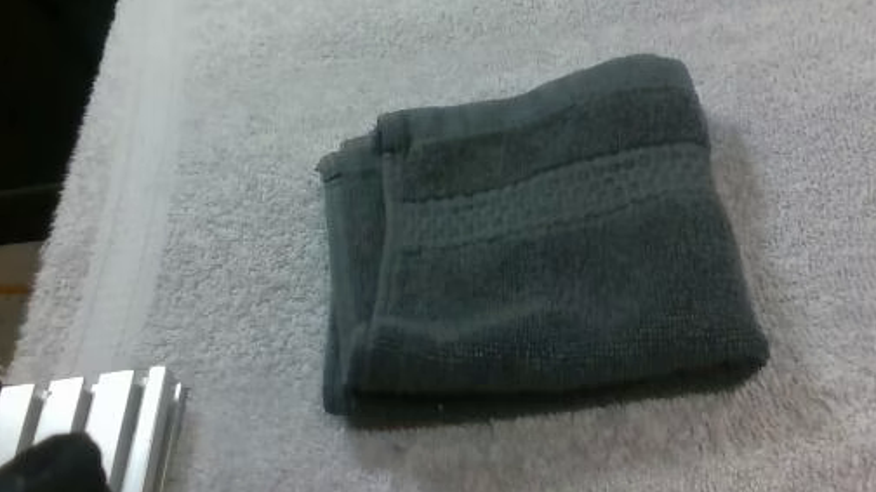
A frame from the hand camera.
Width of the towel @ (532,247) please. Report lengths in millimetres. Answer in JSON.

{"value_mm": 129}

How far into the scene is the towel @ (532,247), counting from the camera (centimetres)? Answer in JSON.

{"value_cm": 34.3}

